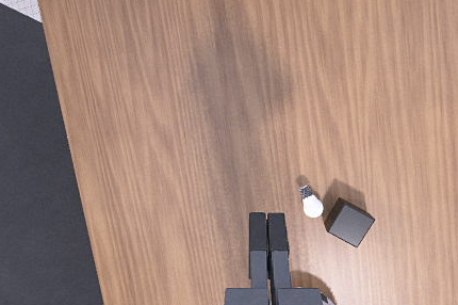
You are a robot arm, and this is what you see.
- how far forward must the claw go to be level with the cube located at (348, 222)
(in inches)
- ~2.7 in.
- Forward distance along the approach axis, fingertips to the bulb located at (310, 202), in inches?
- ~3.7 in.
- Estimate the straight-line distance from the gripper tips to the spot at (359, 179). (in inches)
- ~6.2 in.
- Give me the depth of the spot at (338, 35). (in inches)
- ~10.5 in.
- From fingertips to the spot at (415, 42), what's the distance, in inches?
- ~9.2 in.
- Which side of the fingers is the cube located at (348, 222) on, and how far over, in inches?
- Right 3.3 in.
